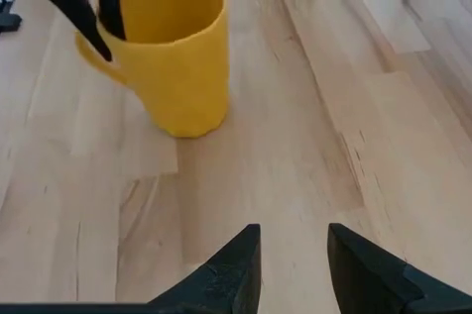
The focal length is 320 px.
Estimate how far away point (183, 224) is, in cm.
23.9
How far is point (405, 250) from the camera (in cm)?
22.6
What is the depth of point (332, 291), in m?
0.212
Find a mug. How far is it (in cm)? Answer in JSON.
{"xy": [172, 65], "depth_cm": 21.2}
